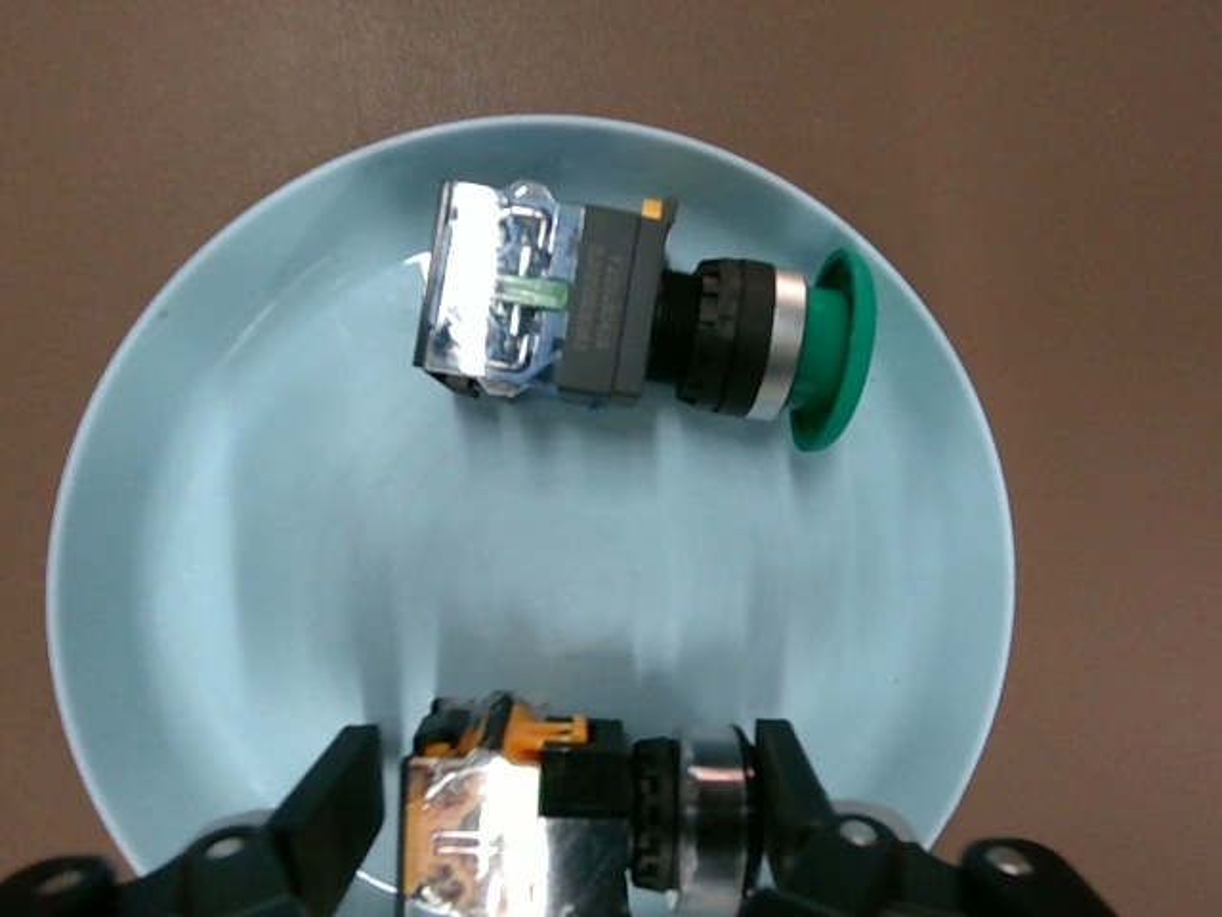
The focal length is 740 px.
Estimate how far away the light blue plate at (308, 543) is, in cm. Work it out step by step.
True size ≈ 17.7 cm
Opposite edges: (57, 503), (1000, 469)
Size in the image = √((1000 - 57)² + (503 - 469)²) = 944 px
Depth = focal length · true size / size in the image = 740 · 17.7 / 944 = 13.9 cm
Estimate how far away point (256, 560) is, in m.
0.152
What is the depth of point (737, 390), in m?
0.135
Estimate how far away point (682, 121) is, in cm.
15.6
